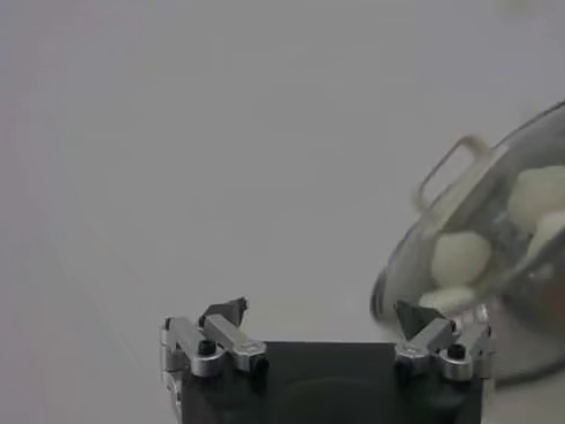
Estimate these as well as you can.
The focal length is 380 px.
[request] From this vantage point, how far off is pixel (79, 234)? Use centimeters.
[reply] I'd say 68.3cm.
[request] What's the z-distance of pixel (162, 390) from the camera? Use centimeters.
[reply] The camera is 65.5cm from pixel (162, 390).
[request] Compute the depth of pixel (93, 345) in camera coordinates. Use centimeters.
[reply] 66.4cm.
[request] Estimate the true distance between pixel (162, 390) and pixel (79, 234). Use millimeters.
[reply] Roughly 305mm in a straight line.
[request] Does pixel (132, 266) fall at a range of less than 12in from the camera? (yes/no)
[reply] no
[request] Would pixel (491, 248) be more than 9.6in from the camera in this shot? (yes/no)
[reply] yes
